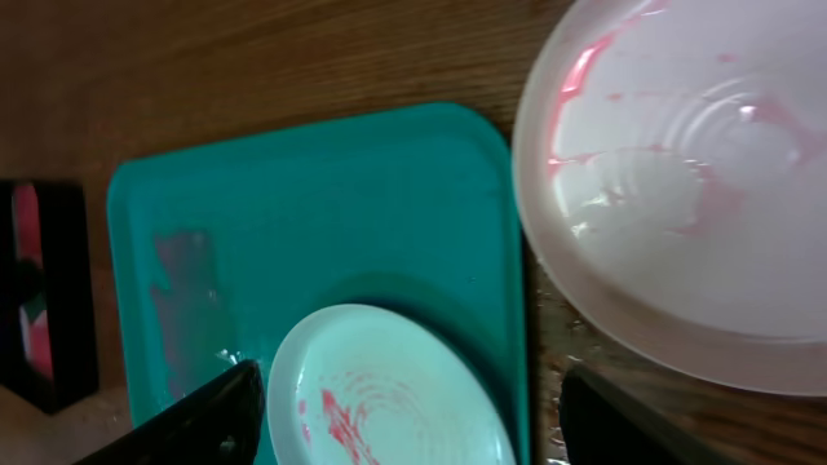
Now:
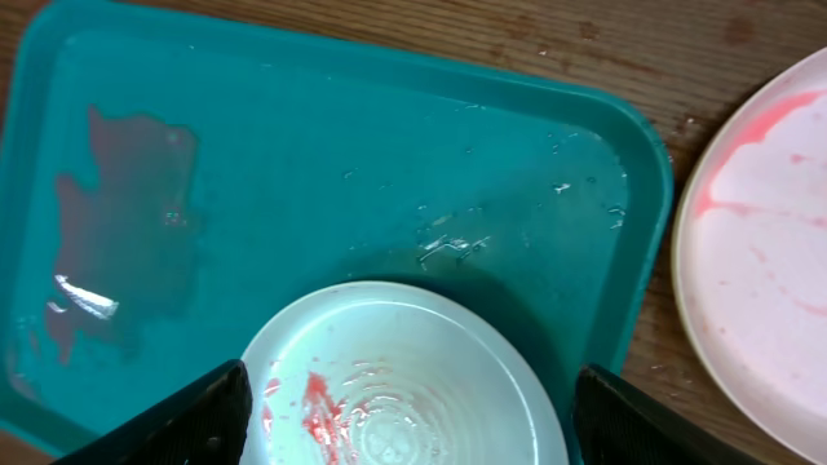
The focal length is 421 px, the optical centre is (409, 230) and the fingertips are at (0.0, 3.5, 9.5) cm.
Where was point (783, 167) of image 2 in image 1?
[606, 109]
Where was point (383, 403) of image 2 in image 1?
[374, 403]
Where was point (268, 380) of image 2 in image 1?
[297, 402]
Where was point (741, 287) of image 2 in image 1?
[609, 229]
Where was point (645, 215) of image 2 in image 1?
[508, 190]
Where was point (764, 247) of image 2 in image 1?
[615, 185]
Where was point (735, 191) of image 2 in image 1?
[575, 145]
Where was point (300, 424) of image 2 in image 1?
[327, 432]
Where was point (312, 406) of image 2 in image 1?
[330, 416]
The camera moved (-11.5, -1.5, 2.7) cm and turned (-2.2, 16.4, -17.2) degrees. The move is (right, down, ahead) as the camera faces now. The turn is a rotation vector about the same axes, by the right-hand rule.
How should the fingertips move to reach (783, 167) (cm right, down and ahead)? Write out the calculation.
In image 1: (606, 109)
Lens distortion: small
Without the rotation = (606, 109) rotated by (2.2, -16.4, 17.2) degrees = (502, 145)
Disparity in x = 502 - 783 = -281 px
Pixels from centre = 502 - 409 = 93 px
Depth = (focal length * move right - pixels from centre * move ahead) / disparity = (421 * (-11.5) - 93 * 2.7) / (-281) = (-4841.5 - 251.1) / (-281) = -5092.6 / (-281) = 18.1 cm
Right of the camera ~ 16.3 cm
Down from the camera ~ -2.8 cm
Offset = (right, down, depth) - fingertips = (16.3, -2.8, 18.1) - (0.0, 3.5, 9.5) = (16.3, -6.3, 8.6) cm
Would closing now pinch that exact spot? no
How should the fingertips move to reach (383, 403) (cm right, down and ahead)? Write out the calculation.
In image 1: (374, 403)
Lens distortion: small
Without the rotation = (374, 403) rotated by (2.2, -16.4, 17.2) degrees = (197, 360)
Disparity in x = 197 - 383 = -186 px
Pixels from centre = 197 - 409 = -212 px
Depth = (focal length * move right - pixels from centre * move ahead) / disparity = (421 * (-11.5) - (-212) * 2.7) / (-186) = (-4841.5 - (-572.4)) / (-186) = -4269.1 / (-186) = 23.0 cm
Right of the camera = (x - centre x) * depth / focal length = (383 - 409) * 23.0 / 421 = -1.4 cm
Down from the camera = (y - centre y) * depth / focal length = (403 - 230) * 23.0 / 421 = 9.5 cm
Offset = (right, down, depth) - fingertips = (-1.4, 9.5, 23.0) - (0.0, 3.5, 9.5) = (-1.4, 6.0, 13.5) cm
Would closing now pinch that exact spot? no
